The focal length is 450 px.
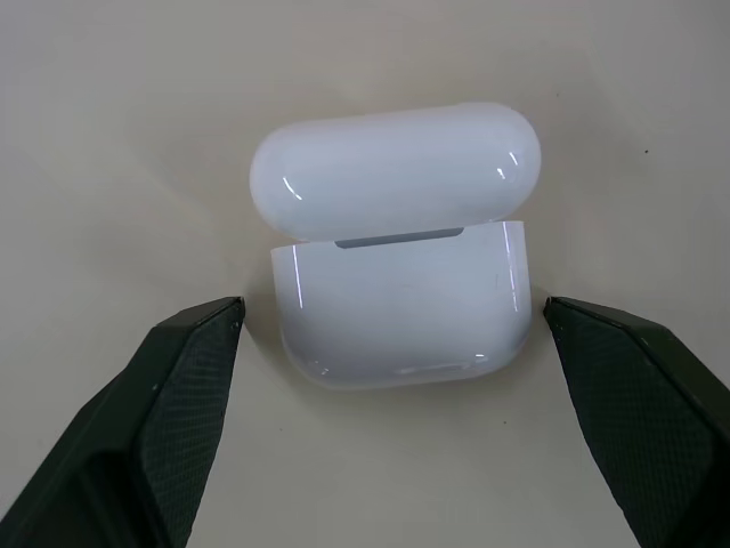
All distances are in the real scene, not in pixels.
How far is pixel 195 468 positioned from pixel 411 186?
56mm

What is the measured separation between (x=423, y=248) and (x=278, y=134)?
0.109 feet

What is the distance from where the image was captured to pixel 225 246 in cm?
10.0

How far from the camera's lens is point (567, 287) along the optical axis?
0.10 meters

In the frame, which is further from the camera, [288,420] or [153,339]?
[288,420]

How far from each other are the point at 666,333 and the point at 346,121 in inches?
2.44

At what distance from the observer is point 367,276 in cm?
8.6

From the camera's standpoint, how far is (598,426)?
0.08 metres

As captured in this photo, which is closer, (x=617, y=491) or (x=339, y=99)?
(x=617, y=491)

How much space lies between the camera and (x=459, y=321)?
0.286 feet

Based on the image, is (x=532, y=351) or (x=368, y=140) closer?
(x=368, y=140)

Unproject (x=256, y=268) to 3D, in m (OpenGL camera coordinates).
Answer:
(-0.024, 0.002, -0.101)

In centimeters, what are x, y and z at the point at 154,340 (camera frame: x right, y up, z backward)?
(-3.3, -1.0, -7.0)

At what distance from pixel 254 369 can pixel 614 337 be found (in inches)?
2.81

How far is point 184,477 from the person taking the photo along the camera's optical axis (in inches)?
2.59

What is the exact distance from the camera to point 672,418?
61 millimetres

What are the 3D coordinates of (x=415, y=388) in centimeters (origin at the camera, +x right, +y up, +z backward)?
(1.2, -2.5, -10.0)

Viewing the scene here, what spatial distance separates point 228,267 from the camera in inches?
3.96

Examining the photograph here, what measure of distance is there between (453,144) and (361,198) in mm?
18

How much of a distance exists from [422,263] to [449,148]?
0.073ft

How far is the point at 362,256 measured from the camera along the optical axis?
86 mm
